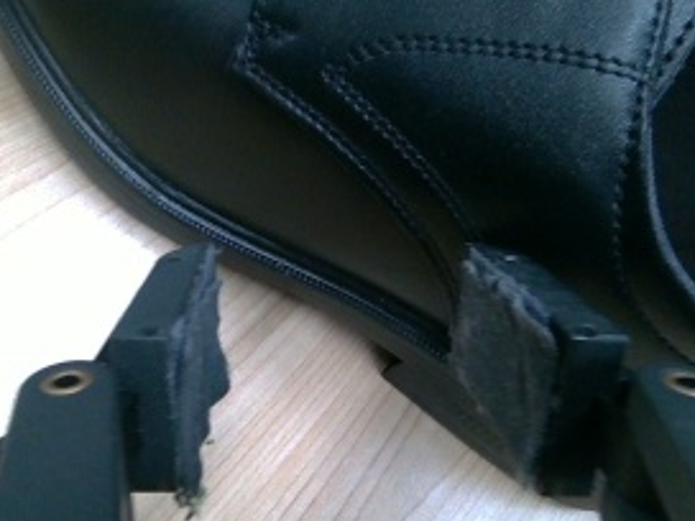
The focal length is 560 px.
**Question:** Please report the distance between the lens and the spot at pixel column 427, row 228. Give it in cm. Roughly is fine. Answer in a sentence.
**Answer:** The camera is separated from the spot at pixel column 427, row 228 by 11 cm.

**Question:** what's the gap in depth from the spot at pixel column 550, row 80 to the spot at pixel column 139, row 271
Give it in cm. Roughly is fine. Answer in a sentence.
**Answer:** Subtracting the depth of the spot at pixel column 550, row 80 from that of the spot at pixel column 139, row 271 gives 5 cm.

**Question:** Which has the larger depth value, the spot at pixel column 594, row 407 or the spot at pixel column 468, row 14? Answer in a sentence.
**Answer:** Of the spot at pixel column 594, row 407 and the spot at pixel column 468, row 14, the camera is farther from the spot at pixel column 468, row 14.

